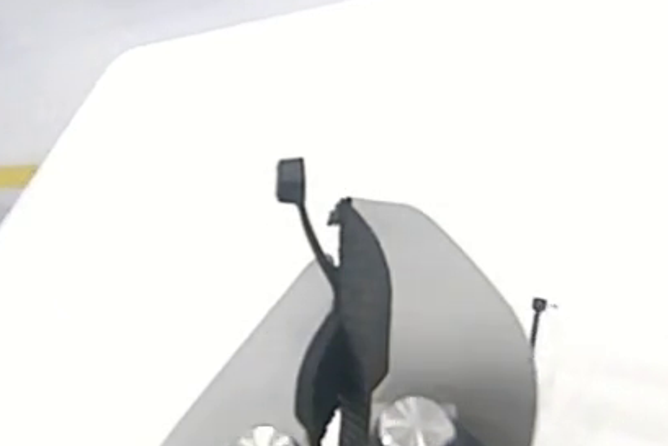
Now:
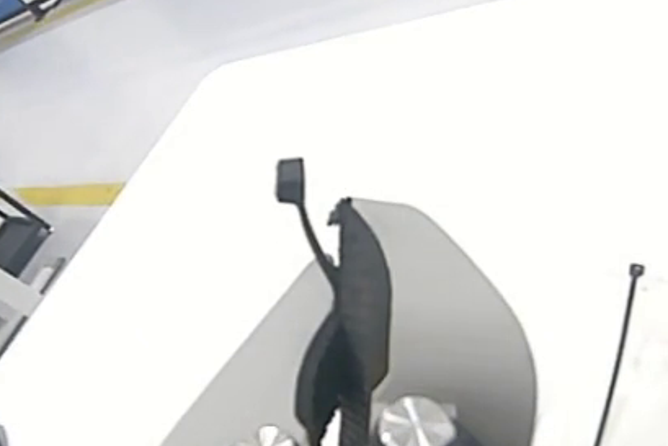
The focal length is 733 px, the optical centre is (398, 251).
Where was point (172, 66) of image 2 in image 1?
[95, 39]
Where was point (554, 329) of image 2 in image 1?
hidden
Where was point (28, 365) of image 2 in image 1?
out of view
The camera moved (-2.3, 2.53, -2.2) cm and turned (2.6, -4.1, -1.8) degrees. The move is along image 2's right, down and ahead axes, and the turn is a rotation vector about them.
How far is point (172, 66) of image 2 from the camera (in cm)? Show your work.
In image 1: (95, 39)
Lens distortion: small
Corrected for the turn = (95, 39) rotated by (-2.6, 4.1, 1.8) degrees = (164, 71)
Disparity in x = 164 - 172 = -8 px, too small to triangulate
Depth by eye ≈ 271.6 cm
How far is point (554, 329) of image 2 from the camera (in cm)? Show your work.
In image 1: hidden, so can't triangulate
Depth by eye ≈ 34.2 cm
